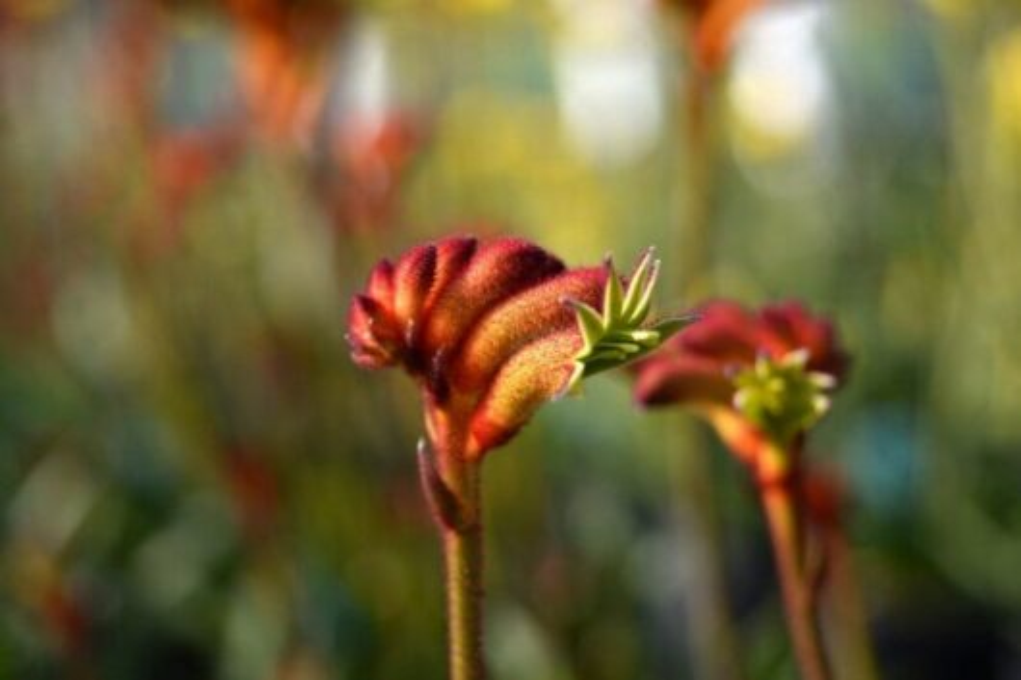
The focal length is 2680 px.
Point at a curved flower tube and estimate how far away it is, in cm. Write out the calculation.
Pixel: (497, 330)
Endpoints: (351, 341), (682, 322)
Apparent size = sqrt((682 - 351)^2 + (341 - 322)^2) = 332 px
Actual size ≈ 5.6 cm
Depth = focal length * actual size / apparent size = 2680 * 5.6 / 332 = 45.2 cm
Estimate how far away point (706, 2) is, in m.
0.658
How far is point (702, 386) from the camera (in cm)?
49.4
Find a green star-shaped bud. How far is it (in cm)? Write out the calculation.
Pixel: (621, 322)
Endpoints: (567, 392), (657, 261)
Apparent size = sqrt((657 - 567)^2 + (392 - 261)^2) = 159 px
Actual size ≈ 2.6 cm
Depth = focal length * actual size / apparent size = 2680 * 2.6 / 159 = 43.8 cm
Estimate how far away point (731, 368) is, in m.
0.493
